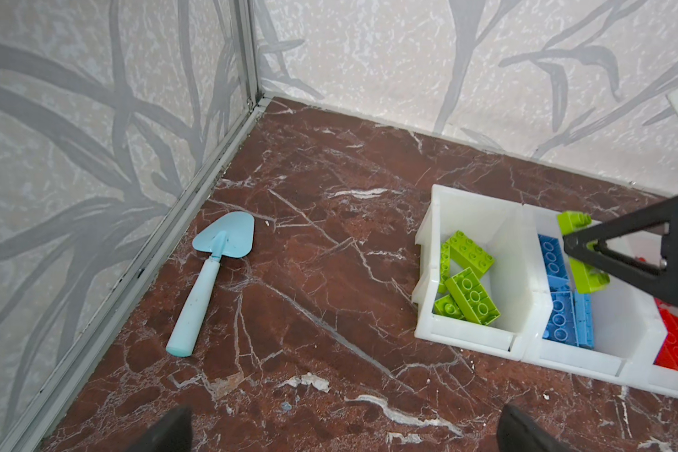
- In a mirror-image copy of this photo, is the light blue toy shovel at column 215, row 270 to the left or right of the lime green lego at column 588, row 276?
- Right
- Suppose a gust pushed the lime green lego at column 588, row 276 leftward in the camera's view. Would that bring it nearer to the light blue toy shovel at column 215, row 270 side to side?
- Yes
